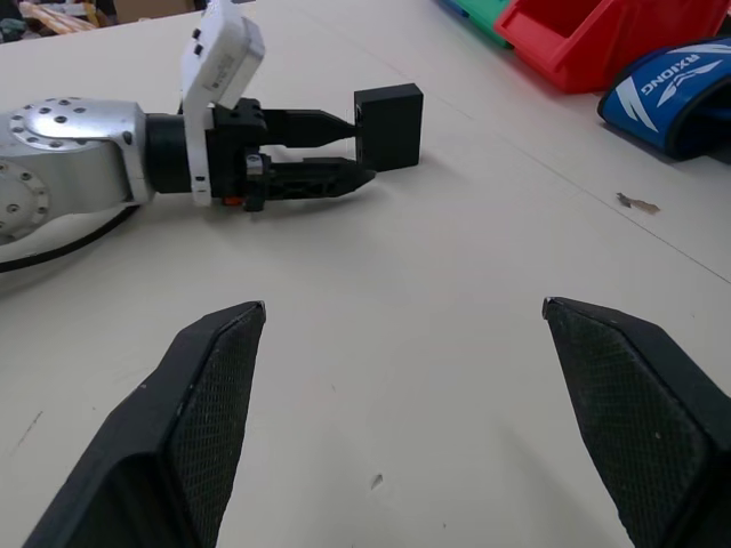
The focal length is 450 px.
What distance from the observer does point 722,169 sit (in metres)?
0.328

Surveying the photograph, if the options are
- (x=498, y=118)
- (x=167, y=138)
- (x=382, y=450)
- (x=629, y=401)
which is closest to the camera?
(x=629, y=401)

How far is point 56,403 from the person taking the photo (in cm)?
20.6

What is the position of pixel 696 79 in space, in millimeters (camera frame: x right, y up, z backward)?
(236, 137, -312)

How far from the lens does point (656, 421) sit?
6.6 centimetres

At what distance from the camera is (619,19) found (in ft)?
1.219

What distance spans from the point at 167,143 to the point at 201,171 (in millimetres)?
25

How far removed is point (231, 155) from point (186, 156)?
0.026 meters

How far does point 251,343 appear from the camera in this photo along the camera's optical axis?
0.096 metres

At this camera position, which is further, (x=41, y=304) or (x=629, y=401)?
(x=41, y=304)

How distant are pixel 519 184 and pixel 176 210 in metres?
0.236

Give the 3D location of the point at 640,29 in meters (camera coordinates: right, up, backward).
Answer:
(0.240, 0.211, -0.380)

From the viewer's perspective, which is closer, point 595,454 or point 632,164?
point 595,454

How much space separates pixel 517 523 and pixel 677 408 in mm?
115

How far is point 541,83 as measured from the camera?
428mm

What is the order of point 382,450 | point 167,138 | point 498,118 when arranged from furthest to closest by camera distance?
point 498,118 → point 167,138 → point 382,450

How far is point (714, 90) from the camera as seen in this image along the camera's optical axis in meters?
0.301

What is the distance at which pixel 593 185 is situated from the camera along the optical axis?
0.315m

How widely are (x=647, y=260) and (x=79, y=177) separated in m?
0.324

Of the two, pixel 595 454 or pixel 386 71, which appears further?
pixel 386 71

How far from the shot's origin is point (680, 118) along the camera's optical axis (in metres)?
0.313

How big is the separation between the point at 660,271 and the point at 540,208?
3.13 inches

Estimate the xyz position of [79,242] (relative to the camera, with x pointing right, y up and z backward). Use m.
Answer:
(-0.173, 0.020, -0.274)
